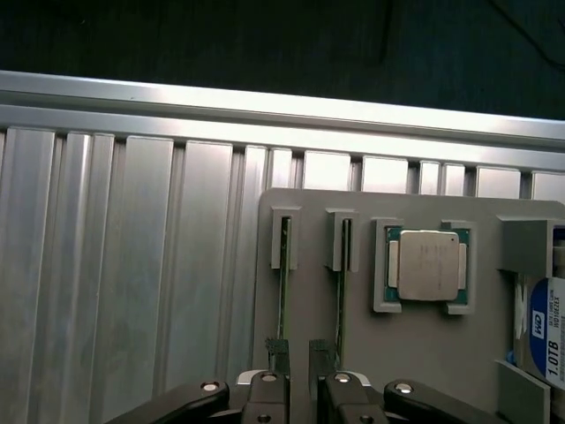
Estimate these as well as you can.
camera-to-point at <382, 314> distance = 22.3cm.
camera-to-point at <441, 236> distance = 21.3cm.
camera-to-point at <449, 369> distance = 22.4cm.
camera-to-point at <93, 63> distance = 104.6cm.
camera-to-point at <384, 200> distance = 22.8cm.
